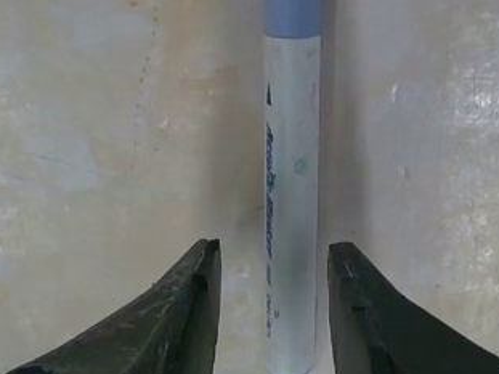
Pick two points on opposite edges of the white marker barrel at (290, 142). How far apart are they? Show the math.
Real size ~ 1.2 cm
Edges: (265, 142), (318, 142)
Size in pixels = 318 - 265 = 53 px
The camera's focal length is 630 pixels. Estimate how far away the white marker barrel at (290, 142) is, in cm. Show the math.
Distance = focal length * real size / size in pixels = 630 * 1.2 / 53 = 14.3 cm
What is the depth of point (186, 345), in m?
0.10
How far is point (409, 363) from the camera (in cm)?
7.0
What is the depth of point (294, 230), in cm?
15.6
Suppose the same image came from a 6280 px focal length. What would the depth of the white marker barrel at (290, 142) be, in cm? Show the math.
Distance = focal length * real size / size in pixels = 6280 * 1.2 / 53 = 142.2 cm
